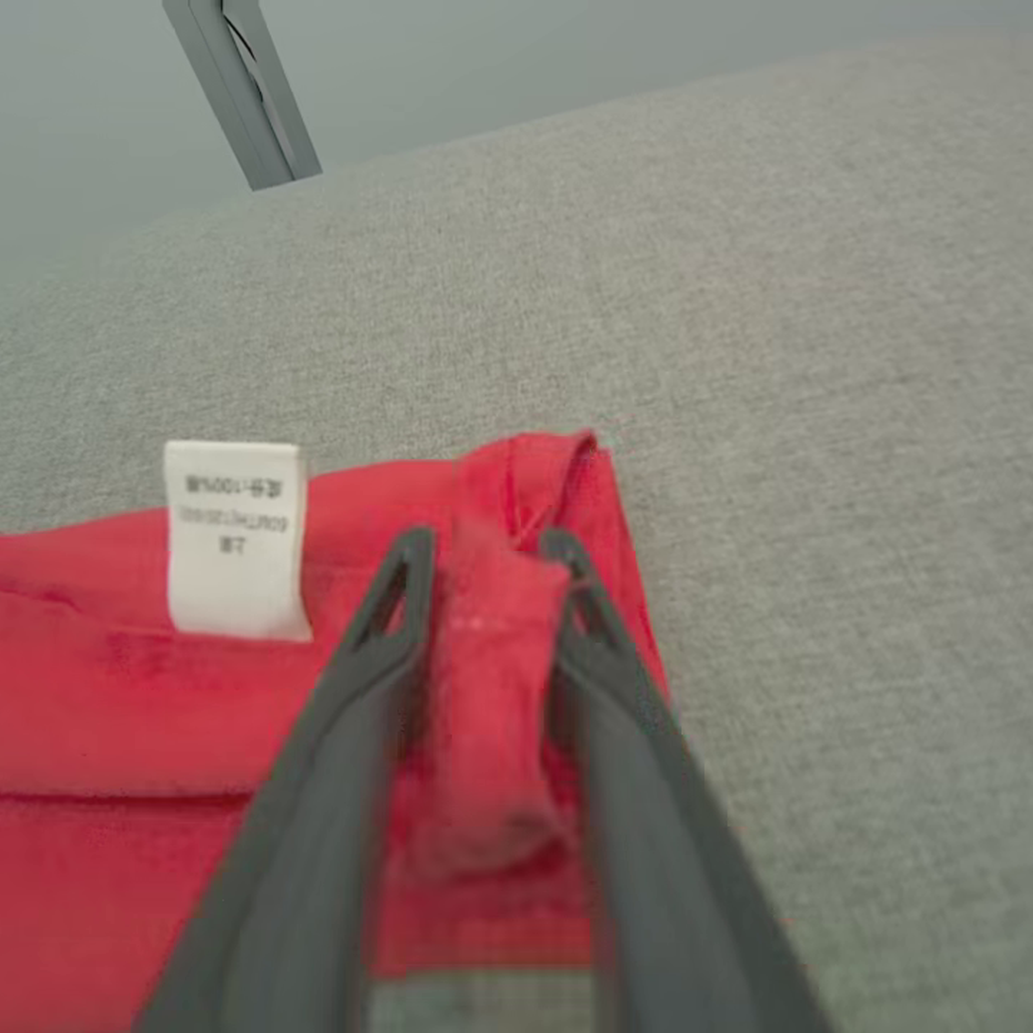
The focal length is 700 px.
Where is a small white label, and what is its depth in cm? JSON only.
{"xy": [227, 571], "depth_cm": 11.1}
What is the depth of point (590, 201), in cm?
23.9
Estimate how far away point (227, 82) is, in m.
0.541
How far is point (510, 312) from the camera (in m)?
0.202
